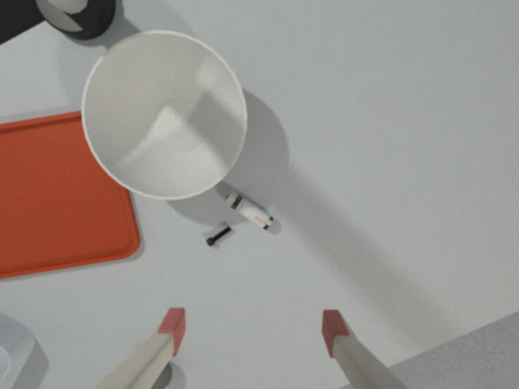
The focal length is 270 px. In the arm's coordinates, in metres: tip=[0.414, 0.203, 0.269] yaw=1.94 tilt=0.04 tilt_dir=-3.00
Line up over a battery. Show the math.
Battery: at (249, 210)
Spot straight below the gripper: (254, 203)
Gap right in the image ≈ -0.007 m
Gap up in the image ≈ -0.006 m
Image right, in the arm's axes = (cos(yaw), sin(yaw)) = (cos(1.94), sin(1.94)) = (-0.361, 0.933)
Image up, in the arm's axes = (-sin(yaw), cos(yaw)) = (-0.933, -0.361)
Move = gap right · image right + gap up · image up = -0.007 · (-0.361, 0.933) + (-0.006) · (-0.933, -0.361) = (0.008, -0.004) m
New position = tip + move = (0.414, 0.203) + (0.008, -0.004) = (0.422, 0.199) m
Distance to move = √(0.008² + (-0.004)²) = 0.009 m
Already lined up (within 0.02 m)? 0.009 < 0.02, so yes
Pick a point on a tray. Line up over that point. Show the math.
Tray: at (58, 200)
Spot straight below the gripper: (254, 203)
Gap right in the image ≈ -0.276 m
Gap up in the image ≈ 0.001 m
Image right, in the arm's axes = (cos(yaw), sin(yaw)) = (cos(1.94), sin(1.94)) = (-0.361, 0.933)
Image up, in the arm's axes = (-sin(yaw), cos(yaw)) = (-0.933, -0.361)
Move = gap right · image right + gap up · image up = -0.276 · (-0.361, 0.933) + 0.001 · (-0.933, -0.361) = (0.099, -0.258) m
New position = tip + move = (0.414, 0.203) + (0.099, -0.258) = (0.513, -0.055) m
Distance to move = √(0.099² + (-0.258)²) = 0.276 m
Already lined up (within 0.02 m)? 0.276 ≥ 0.02, so no
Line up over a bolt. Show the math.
Bolt: at (217, 237)
Spot straight below the gripper: (254, 203)
Gap right in the image ≈ -0.052 m
Gap up in the image ≈ -0.049 m
Image right, in the arm's axes = (cos(yaw), sin(yaw)) = (cos(1.94), sin(1.94)) = (-0.361, 0.933)
Image up, in the arm's axes = (-sin(yaw), cos(yaw)) = (-0.933, -0.361)
Move = gap right · image right + gap up · image up = -0.052 · (-0.361, 0.933) + (-0.049) · (-0.933, -0.361) = (0.064, -0.031) m
New position = tip + move = (0.414, 0.203) + (0.064, -0.031) = (0.478, 0.172) m
Distance to move = √(0.064² + (-0.031)²) = 0.071 m
Already lined up (within 0.02 m)? 0.071 ≥ 0.02, so no
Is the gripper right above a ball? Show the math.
Ball: at (163, 378)
Spot straight below the gripper: (254, 203)
Gap right in the image ≈ -0.129 m
Gap up in the image ≈ -0.255 m
Image right, in the arm's axes = (cos(yaw), sin(yaw)) = (cos(1.94), sin(1.94)) = (-0.361, 0.933)
Image up, in the arm's axes = (-sin(yaw), cos(yaw)) = (-0.933, -0.361)
Move = gap right · image right + gap up · image up = -0.129 · (-0.361, 0.933) + (-0.255) · (-0.933, -0.361) = (0.284, -0.028) m
New position = tip + move = (0.414, 0.203) + (0.284, -0.028) = (0.698, 0.175) m
Distance to move = √(0.284² + (-0.028)²) = 0.285 m
Lined up (within 0.02 m)? 0.285 ≥ 0.02, so no
